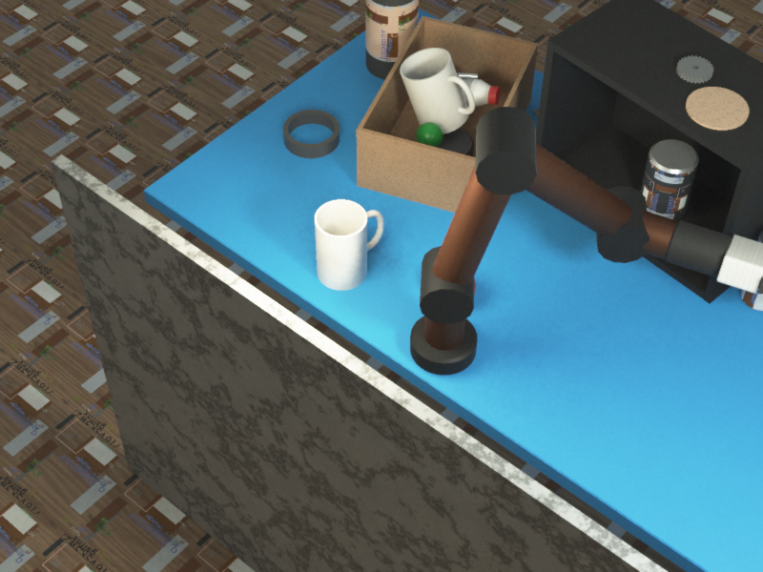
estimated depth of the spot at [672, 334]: 189 centimetres
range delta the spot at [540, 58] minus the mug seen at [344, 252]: 143 centimetres
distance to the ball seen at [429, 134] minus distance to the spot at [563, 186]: 42 centimetres
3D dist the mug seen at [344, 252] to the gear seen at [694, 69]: 56 centimetres
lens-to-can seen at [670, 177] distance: 194 centimetres
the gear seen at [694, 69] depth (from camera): 183 centimetres
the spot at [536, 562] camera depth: 161 centimetres
